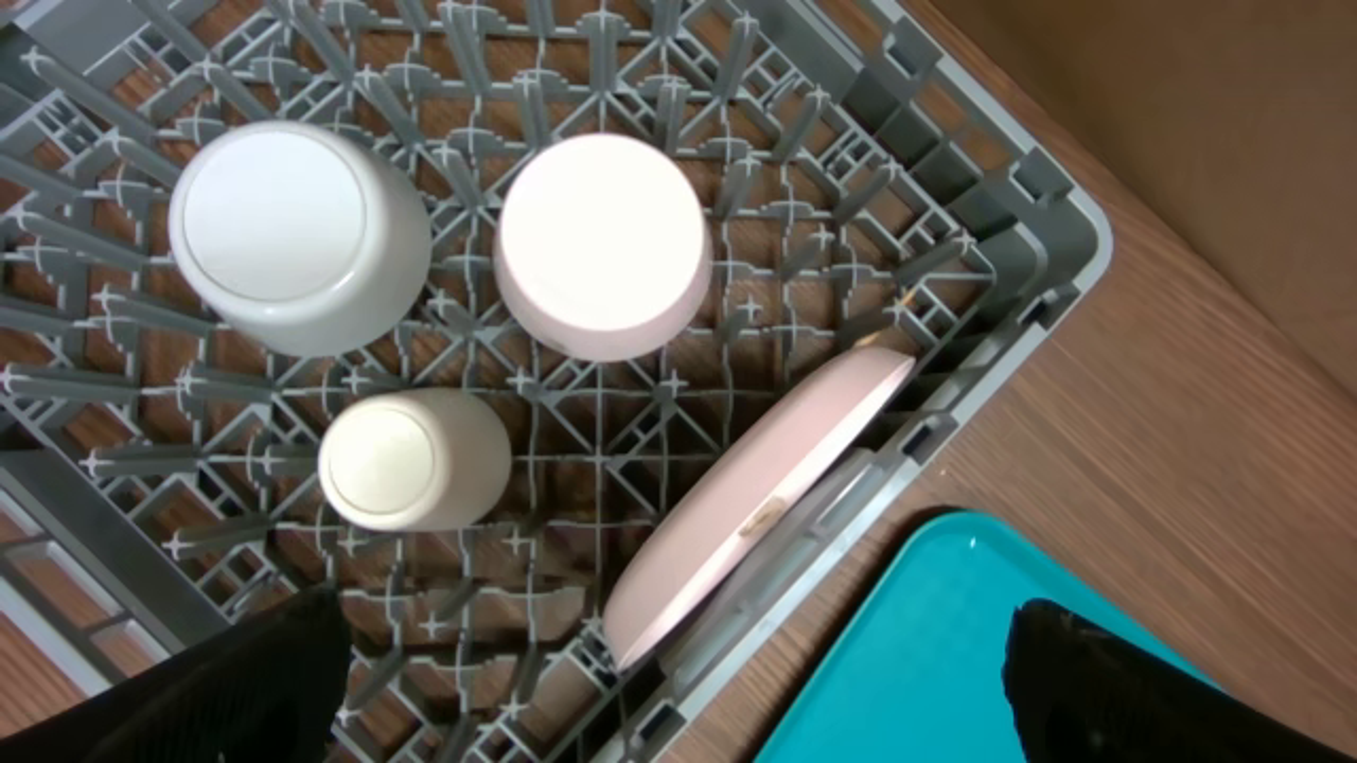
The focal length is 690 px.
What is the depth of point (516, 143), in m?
0.408
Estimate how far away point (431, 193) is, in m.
0.408
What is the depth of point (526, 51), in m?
0.429
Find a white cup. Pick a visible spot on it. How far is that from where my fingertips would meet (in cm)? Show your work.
Where the fingertips would meet: at (674, 627), depth: about 9.5 cm
White cup: at (300, 219), depth: about 31.4 cm
Forward = object depth - fingertip depth = 31.4 - 9.5 = 21.9 cm
Right of the fingertips: about -17.4 cm
Down from the fingertips: about -10.9 cm
Straight-line distance = sqrt(forward^2 + right^2 + down^2) = sqrt(21.9^2 + (-17.4)^2 + (-10.9)^2) = 30.0 cm
